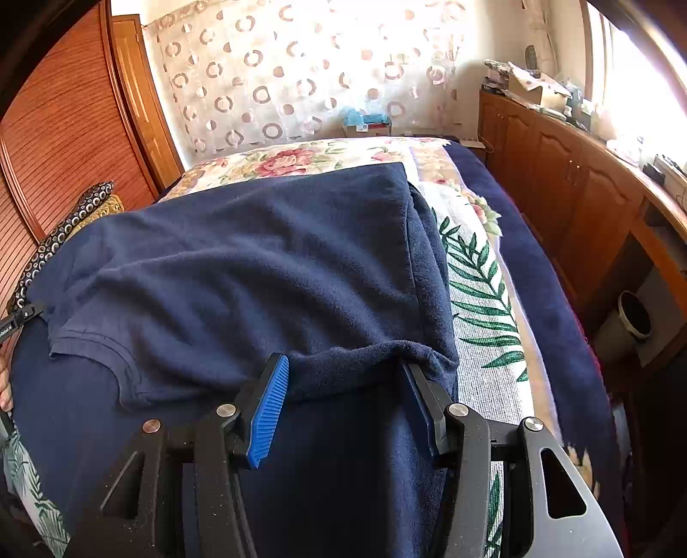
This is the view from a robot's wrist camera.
farther from viewpoint the shirt at pixel (258, 257) vs the navy blanket at pixel (536, 257):
navy blanket
closer: the surface at (518, 190) or the wooden cabinet at pixel (558, 180):
wooden cabinet at pixel (558, 180)
measured depth of the surface at (329, 94) (inches):
56.7
deeper of the surface at (473, 290) and the surface at (310, 363):
surface at (473, 290)
range the navy blanket at pixel (536, 257) to the shirt at pixel (258, 257) (inches):
25.0
the surface at (163, 182) distance from viewpoint (inches):
42.4
range to the surface at (131, 340) (inches):
5.3
est. distance the surface at (473, 290) to the wooden cabinet at pixel (558, 180) (inches):
47.6
